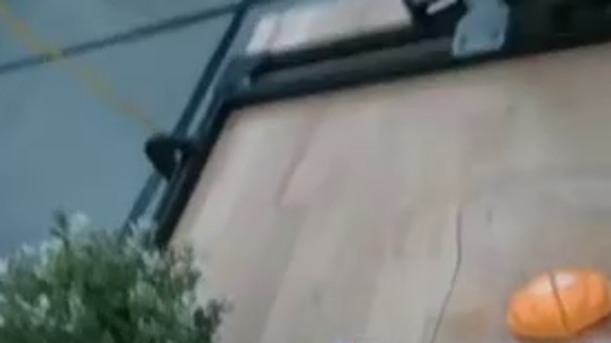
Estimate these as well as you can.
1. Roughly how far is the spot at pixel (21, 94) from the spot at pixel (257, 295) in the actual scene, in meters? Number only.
3.056
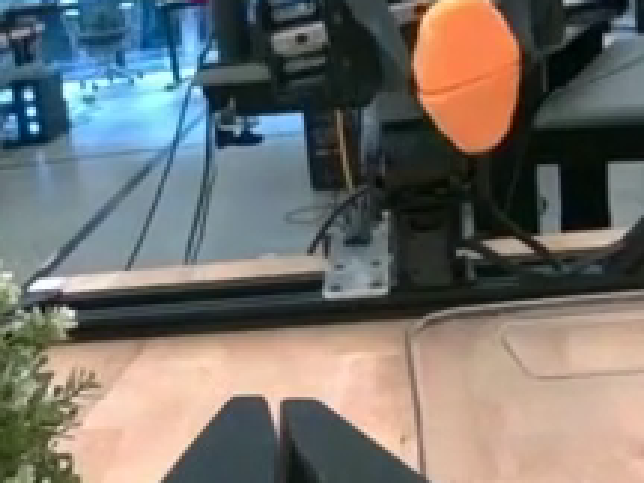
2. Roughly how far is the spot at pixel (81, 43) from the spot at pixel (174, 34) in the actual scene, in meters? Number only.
0.502
